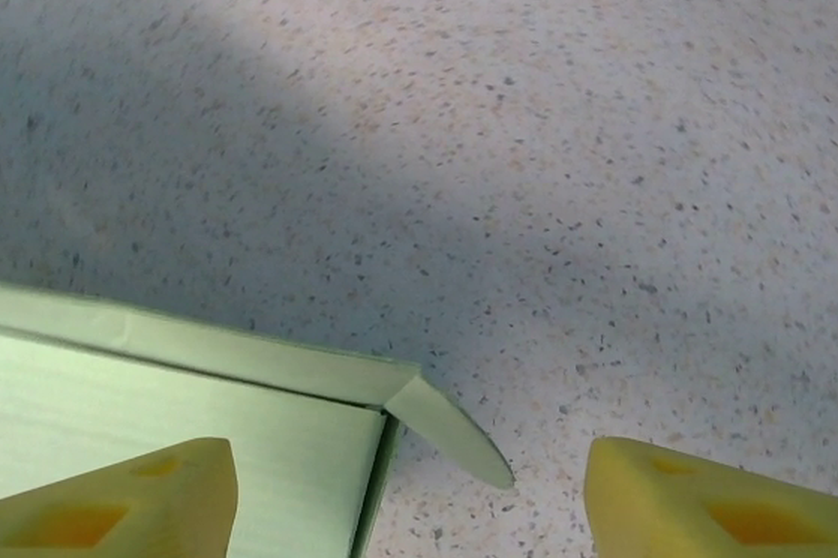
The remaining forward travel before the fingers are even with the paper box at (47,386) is 3.3 cm.
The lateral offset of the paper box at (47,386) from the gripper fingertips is 8.0 cm to the left.
